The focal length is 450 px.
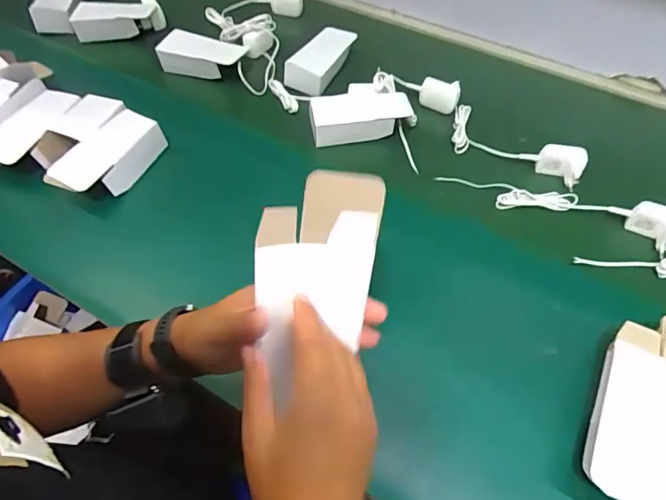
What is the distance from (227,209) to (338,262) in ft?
1.12

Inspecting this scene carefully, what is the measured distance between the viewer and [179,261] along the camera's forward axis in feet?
2.06

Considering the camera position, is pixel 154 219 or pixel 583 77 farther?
pixel 583 77

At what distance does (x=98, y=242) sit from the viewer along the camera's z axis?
619 mm

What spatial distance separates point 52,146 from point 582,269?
0.72 metres

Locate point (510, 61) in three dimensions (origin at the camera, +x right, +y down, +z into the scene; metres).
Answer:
(0.315, -0.335, 0.800)

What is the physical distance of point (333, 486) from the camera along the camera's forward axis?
0.862 ft

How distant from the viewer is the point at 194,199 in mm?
654

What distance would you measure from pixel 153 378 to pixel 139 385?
0.55 inches

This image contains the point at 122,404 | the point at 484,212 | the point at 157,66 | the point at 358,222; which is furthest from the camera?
the point at 157,66

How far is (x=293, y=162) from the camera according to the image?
649mm

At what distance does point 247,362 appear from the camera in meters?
0.31

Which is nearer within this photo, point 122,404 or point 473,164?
point 122,404

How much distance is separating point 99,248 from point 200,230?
0.14 m

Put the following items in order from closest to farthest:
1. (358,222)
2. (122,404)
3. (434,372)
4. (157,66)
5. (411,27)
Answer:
(358,222)
(122,404)
(434,372)
(157,66)
(411,27)

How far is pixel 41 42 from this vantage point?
0.85m

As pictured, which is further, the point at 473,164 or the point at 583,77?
the point at 583,77

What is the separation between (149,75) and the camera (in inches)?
30.38

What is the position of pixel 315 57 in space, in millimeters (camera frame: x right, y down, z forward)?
(-29, -320, 749)

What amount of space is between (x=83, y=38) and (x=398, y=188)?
663 millimetres

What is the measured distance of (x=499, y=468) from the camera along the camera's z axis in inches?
17.54

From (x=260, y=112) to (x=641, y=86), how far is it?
0.64m

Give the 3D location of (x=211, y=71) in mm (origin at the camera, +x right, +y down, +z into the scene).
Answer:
(-199, -293, 741)
